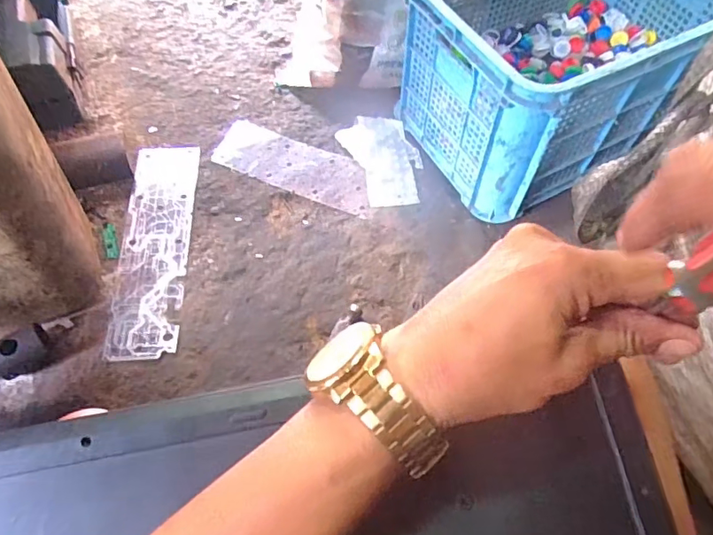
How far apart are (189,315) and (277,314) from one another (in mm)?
138

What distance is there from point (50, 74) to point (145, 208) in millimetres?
269

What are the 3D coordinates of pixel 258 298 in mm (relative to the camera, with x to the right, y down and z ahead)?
(-160, 51, 848)

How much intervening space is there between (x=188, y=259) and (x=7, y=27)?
510mm

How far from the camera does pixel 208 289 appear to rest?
2.767 feet

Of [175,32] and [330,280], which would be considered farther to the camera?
[175,32]

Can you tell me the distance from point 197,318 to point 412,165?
0.48 meters

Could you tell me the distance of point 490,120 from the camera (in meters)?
0.77

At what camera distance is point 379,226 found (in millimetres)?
928

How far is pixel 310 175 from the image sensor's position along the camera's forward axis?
96.2cm

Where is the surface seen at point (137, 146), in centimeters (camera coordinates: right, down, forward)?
(-40.0, -22.1, 95.1)

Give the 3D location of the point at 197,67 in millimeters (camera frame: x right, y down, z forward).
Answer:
(-325, -406, 1060)

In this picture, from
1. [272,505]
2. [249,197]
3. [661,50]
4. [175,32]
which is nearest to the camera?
[272,505]

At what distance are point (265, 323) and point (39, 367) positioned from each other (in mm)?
334

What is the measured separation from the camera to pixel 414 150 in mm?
1000

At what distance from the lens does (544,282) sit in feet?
0.70

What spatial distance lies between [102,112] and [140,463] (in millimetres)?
892

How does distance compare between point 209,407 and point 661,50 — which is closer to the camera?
point 209,407

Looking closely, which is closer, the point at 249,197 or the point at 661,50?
the point at 661,50

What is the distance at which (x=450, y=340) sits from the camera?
8.66 inches

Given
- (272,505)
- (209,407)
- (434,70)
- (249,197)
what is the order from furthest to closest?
1. (249,197)
2. (434,70)
3. (209,407)
4. (272,505)

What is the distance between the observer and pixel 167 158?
95.0 cm

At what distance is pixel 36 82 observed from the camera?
2.849 ft
